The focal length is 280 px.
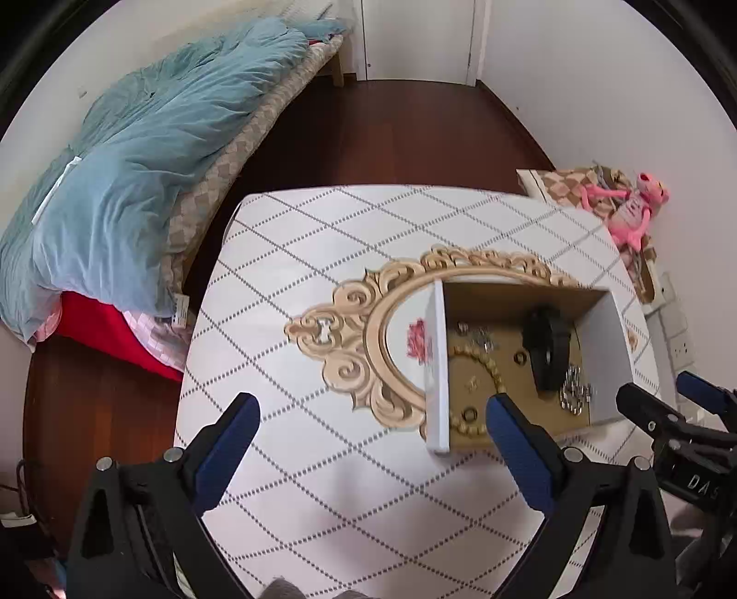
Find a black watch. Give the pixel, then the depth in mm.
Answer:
(548, 350), 208 mm

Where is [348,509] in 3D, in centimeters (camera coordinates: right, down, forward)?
(-1.8, 16.3, 19.4)

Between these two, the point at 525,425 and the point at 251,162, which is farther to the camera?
the point at 251,162

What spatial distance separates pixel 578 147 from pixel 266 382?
4.253 ft

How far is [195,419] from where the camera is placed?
0.23 m

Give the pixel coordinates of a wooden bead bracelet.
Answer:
(488, 369)

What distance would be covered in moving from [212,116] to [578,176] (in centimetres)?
100.7

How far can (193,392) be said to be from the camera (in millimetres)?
240

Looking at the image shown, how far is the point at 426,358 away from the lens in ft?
0.79

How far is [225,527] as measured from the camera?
181mm

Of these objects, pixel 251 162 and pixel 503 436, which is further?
pixel 251 162

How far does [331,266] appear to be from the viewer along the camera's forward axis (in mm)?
300

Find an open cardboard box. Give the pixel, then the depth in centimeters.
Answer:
(599, 318), 21.0 centimeters

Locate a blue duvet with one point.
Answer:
[138, 184]

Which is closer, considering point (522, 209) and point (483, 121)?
point (522, 209)

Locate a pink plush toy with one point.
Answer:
(631, 212)

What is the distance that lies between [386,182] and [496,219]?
81.3 centimetres

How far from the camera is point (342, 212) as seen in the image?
0.34 meters

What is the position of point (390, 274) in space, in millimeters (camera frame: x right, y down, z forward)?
(20, -40, 293)

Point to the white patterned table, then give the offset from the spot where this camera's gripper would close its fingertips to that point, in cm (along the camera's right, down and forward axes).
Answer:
(323, 286), offset (-4.9, -6.3, 15.9)

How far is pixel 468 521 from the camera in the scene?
0.18 meters

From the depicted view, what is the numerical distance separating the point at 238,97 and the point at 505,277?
2.057ft

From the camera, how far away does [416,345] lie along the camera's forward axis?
25.8 centimetres
